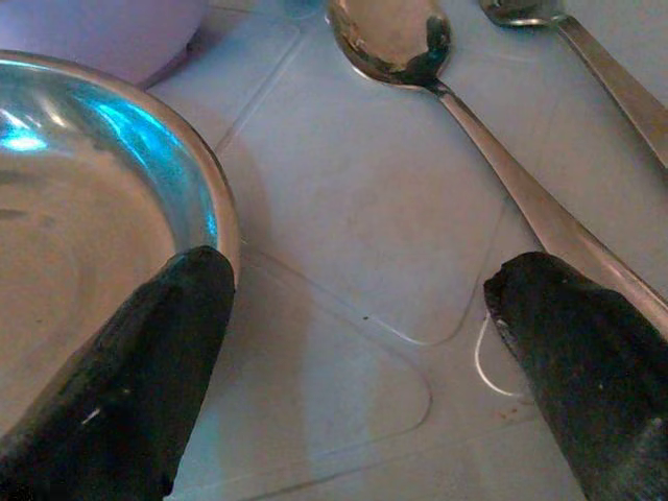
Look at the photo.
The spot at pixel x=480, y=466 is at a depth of 91 millimetres.
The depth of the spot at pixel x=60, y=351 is 116 millimetres.
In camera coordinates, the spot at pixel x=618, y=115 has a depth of 143 millimetres.
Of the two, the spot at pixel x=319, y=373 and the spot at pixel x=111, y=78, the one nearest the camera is the spot at pixel x=319, y=373.
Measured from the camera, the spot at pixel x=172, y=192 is 128 millimetres away.
